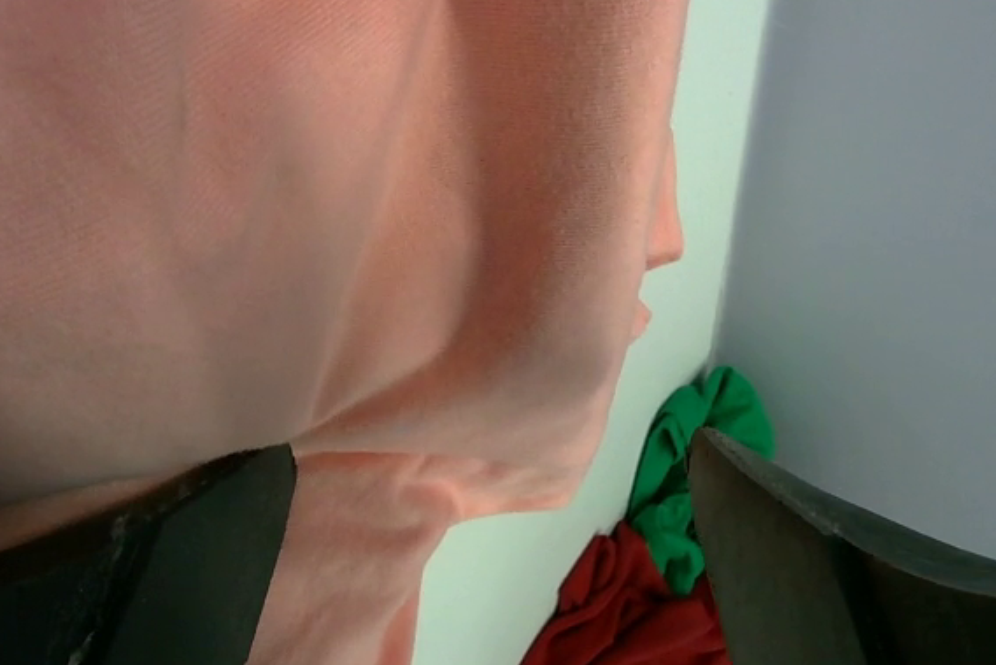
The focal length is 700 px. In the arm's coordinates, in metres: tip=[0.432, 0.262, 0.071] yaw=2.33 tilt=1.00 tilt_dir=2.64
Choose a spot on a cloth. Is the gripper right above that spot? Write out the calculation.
Cloth: at (626, 643)
Going straight down, the gripper lands at: (463, 436)
Offset right in the image ~ 0.161 m
Offset up in the image ~ -0.297 m
Image right, in the arm's axes = (cos(yaw), sin(yaw)) = (cos(2.33), sin(2.33)) = (-0.688, 0.725)
Image up, in the arm's axes = (-sin(yaw), cos(yaw)) = (-0.725, -0.688)
Move = offset right * image right + offset up * image up = 0.161 * (-0.688, 0.725) + (-0.297) * (-0.725, -0.688) = (0.105, 0.321) m
Target = tip + move = (0.432, 0.262) + (0.105, 0.321) = (0.537, 0.583) m
Distance to move = sqrt(0.105**2 + 0.321**2) = 0.338 m
Lined up (within 0.02 m)? 0.338 >= 0.02, so no
